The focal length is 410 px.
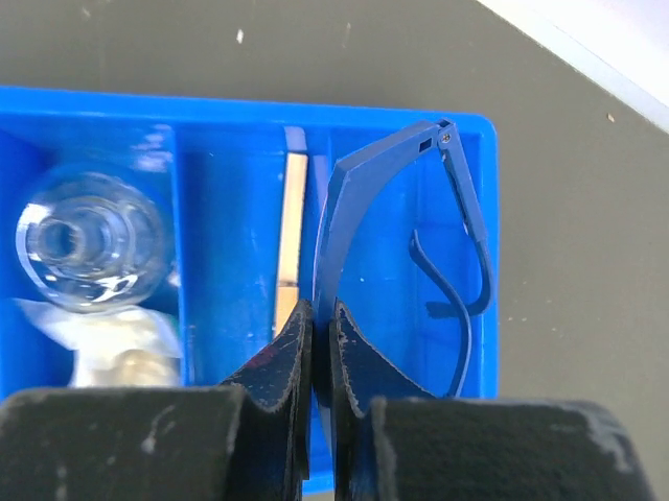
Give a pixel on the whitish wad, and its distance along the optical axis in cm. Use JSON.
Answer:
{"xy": [105, 339], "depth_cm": 21.0}

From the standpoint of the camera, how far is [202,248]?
267 millimetres

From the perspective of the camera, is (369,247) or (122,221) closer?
(122,221)

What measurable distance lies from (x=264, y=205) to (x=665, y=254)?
37.6cm

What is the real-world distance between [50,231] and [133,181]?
0.05 meters

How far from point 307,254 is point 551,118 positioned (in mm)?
238

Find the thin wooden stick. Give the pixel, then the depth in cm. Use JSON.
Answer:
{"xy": [291, 240], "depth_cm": 27.3}

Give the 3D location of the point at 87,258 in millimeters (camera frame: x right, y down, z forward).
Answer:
(-119, 2, 195)

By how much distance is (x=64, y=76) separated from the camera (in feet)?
0.80

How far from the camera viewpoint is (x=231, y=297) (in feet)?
0.90

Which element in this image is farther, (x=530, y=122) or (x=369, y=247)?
(x=530, y=122)

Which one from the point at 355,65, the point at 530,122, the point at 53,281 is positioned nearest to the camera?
the point at 53,281

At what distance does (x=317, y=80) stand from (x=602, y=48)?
9.74 inches

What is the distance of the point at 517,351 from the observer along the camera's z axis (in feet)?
1.12

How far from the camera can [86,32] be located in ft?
0.81

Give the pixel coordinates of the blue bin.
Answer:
(314, 104)

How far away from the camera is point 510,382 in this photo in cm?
34.2

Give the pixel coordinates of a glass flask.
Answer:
(89, 240)

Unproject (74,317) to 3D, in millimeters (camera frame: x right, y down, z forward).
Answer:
(-133, 33, 208)

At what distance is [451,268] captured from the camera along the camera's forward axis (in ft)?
0.88

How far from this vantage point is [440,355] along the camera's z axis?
284 millimetres
